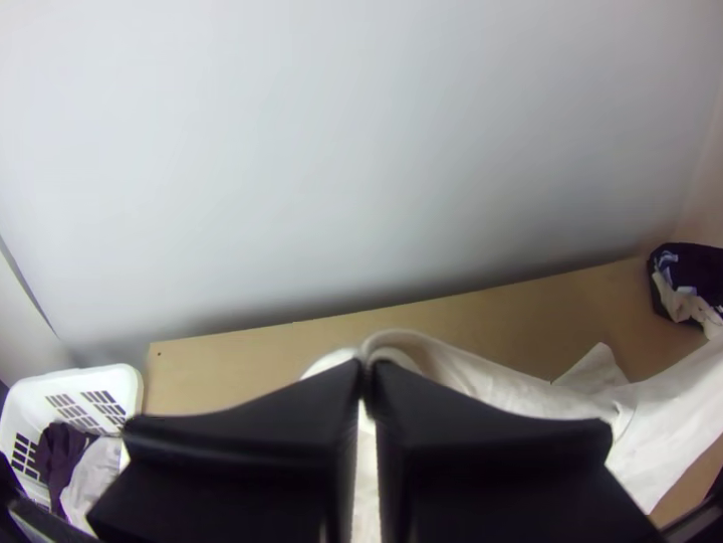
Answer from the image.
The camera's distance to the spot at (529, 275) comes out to 29.8 inches.
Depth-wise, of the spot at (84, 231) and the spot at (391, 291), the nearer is the spot at (84, 231).
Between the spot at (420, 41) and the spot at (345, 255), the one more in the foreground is the spot at (420, 41).
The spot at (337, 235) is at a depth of 23.1 inches.
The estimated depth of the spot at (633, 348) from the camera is 18.2 inches.
